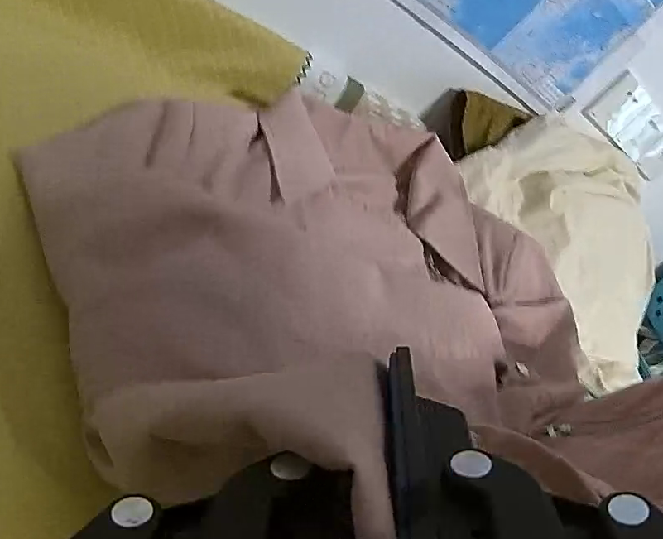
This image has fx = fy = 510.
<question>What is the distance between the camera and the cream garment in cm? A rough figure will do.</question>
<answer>50 centimetres</answer>
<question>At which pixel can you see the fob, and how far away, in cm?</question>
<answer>I don't see any fob in this image.</answer>
